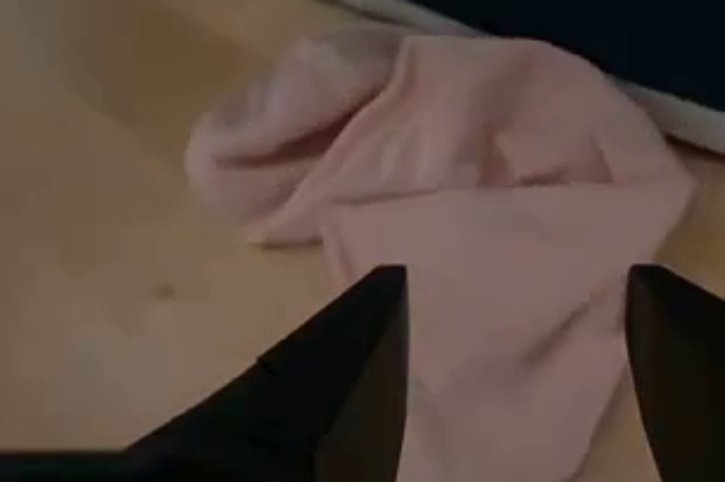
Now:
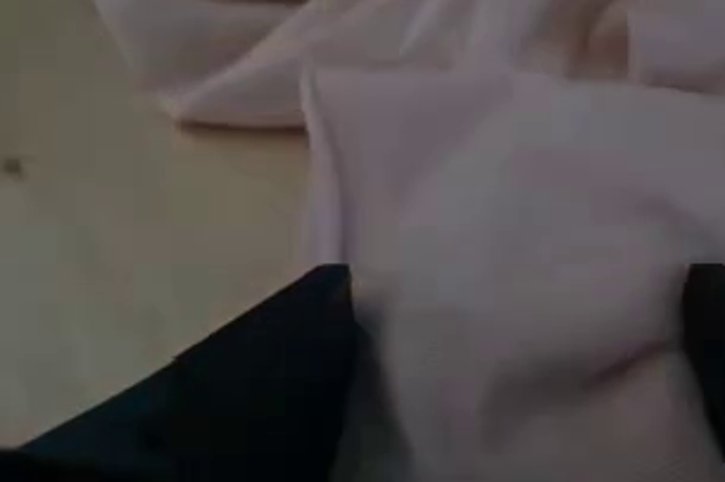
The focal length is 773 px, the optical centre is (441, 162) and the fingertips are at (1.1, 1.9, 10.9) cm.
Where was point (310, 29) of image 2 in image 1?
[323, 178]
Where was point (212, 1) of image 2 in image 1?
[262, 168]
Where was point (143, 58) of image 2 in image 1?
[229, 210]
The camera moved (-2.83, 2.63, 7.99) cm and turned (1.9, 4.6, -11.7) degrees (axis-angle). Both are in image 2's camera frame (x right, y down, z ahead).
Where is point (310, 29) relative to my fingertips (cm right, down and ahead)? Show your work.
Same point in image 1: (323, 178)
Lens distortion: small
Without the rotation = (323, 178) rotated by (-1.9, -4.6, 11.7) degrees = (255, 173)
Shift in y = 173 - 29 = 144 px
Pixels from centre = 173 - 162 = 11 px
Depth = (focal length × move down - pixels from centre × move ahead) / shift = (773 × 2.63 - 11 × 7.99) / 144 = (2032.99 - 87.89) / 144 = 1945.1 / 144 = 13.5 cm
Right of the camera = (x - centre x) × depth / focal length = (310 - 441) × 13.5 / 773 = -2.3 cm
Down from the camera = (y - centre y) × depth / focal length = (29 - 162) × 13.5 / 773 = -2.3 cm
From the fingertips = (right, down, depth) - fingertips = (-2.3, -2.3, 13.5) - (1.1, 1.9, 10.9) = (-3.4, -4.2, 2.6) cm
Is that point where the fingertips would close? no
